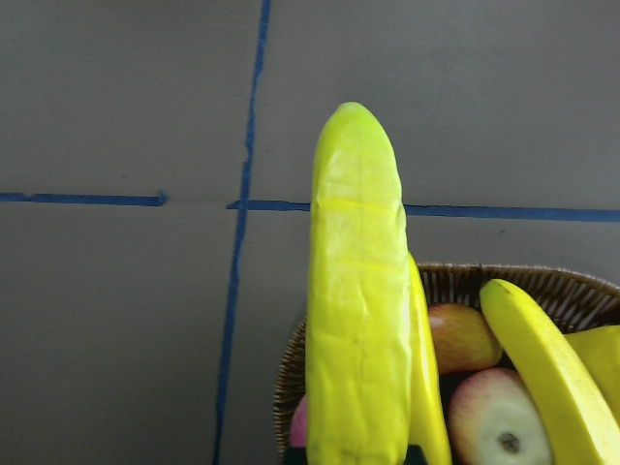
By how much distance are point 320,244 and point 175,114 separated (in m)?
0.410

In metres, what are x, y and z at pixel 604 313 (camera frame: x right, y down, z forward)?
(0.221, 0.062, 0.337)

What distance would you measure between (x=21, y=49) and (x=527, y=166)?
0.602 m

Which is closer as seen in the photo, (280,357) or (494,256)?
(494,256)

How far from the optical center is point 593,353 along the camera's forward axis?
299 millimetres

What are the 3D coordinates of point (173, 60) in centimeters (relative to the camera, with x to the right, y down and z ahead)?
(-15.4, -19.2, 50.3)

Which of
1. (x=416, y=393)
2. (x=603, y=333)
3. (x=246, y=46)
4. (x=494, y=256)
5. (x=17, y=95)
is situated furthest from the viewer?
(x=17, y=95)

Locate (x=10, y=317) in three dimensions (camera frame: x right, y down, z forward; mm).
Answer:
(-330, 95, 489)

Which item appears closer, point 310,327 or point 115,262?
point 310,327

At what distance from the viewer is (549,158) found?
0.393 metres

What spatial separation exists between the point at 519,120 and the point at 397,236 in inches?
13.21

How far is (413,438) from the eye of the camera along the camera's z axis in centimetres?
28.1

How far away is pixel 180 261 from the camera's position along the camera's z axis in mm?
455

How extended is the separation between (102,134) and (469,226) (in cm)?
40.6

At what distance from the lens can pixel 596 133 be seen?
38.8cm

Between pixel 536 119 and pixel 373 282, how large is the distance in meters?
0.352

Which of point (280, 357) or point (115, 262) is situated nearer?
point (280, 357)

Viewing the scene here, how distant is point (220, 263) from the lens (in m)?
0.444

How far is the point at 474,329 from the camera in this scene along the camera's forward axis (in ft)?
1.078

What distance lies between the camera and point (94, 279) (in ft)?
1.553

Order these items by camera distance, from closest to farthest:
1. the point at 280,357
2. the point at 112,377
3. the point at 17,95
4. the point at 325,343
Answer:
the point at 325,343, the point at 280,357, the point at 112,377, the point at 17,95

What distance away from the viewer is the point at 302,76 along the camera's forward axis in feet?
1.519

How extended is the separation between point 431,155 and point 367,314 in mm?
324
